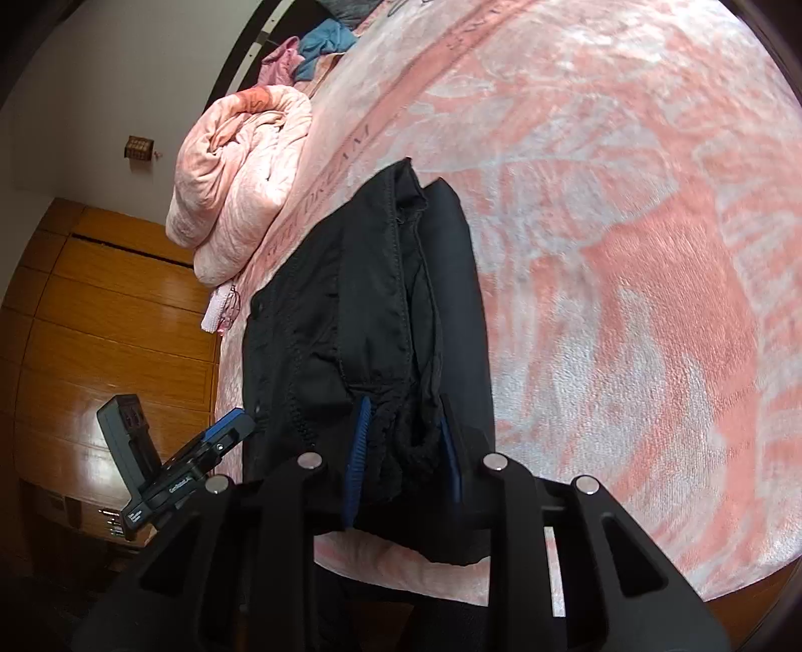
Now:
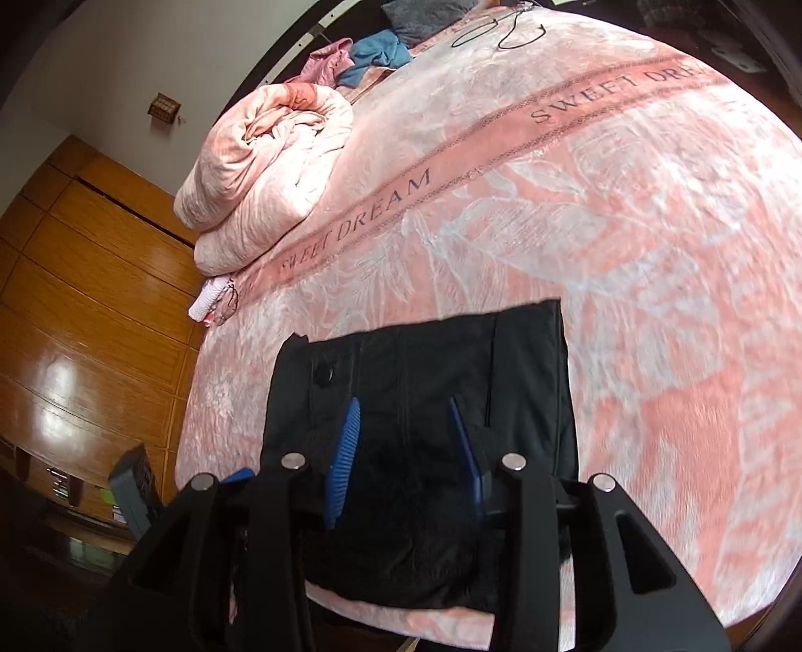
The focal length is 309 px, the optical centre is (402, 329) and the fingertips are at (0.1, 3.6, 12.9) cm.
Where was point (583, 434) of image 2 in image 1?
[523, 306]
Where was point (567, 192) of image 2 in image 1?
[477, 91]
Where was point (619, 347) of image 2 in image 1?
[544, 202]
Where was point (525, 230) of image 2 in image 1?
[443, 137]
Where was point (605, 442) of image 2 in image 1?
[551, 310]
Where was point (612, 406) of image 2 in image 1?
[549, 265]
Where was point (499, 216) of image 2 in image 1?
[421, 136]
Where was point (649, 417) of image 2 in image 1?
[599, 265]
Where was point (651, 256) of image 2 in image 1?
[564, 110]
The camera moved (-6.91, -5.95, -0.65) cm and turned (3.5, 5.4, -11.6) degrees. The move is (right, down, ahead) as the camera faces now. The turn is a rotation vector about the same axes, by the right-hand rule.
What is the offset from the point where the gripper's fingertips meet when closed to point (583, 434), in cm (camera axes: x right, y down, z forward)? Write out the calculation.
In image 1: (523, 306)
Lens distortion: too large to triangulate
Depth by eye ≈ 16.8 cm
Right of the camera ≈ 11.8 cm
Down from the camera ≈ 6.8 cm
Offset = (right, down, depth) − fingertips = (11.8, 6.8, 16.8) − (0.1, 3.6, 12.9) = (11.7, 3.2, 3.9) cm
Between the fingers? no
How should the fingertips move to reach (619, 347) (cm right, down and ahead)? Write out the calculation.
In image 1: (544, 202)
Lens distortion: too large to triangulate
Depth by eye ≈ 17.2 cm
Right of the camera ≈ 14.8 cm
Down from the camera ≈ 1.2 cm
Offset = (right, down, depth) − fingertips = (14.8, 1.2, 17.2) − (0.1, 3.6, 12.9) = (14.7, -2.4, 4.3) cm
Between the fingers? no
